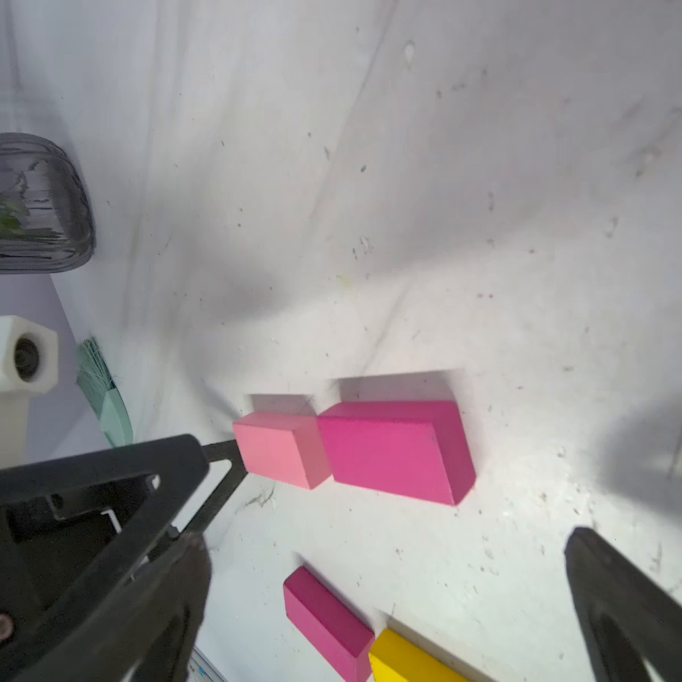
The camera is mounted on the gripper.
Input: how far ahead along the gripper direction is the purple block at (396, 446)
(Unit: cm) Roughly is fine. Say it as you would aloud.
Output: four centimetres
